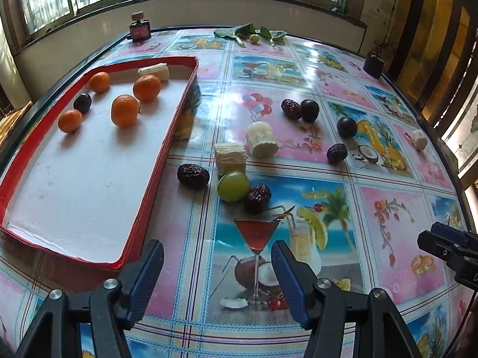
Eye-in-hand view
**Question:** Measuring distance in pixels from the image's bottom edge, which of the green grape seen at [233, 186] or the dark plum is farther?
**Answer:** the dark plum

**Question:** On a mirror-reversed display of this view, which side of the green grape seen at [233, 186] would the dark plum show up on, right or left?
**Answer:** right

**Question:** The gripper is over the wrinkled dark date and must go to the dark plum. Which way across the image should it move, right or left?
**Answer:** left

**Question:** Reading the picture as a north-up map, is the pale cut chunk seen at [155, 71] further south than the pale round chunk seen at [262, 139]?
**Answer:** no

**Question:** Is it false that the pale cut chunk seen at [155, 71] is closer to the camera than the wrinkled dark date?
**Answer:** yes

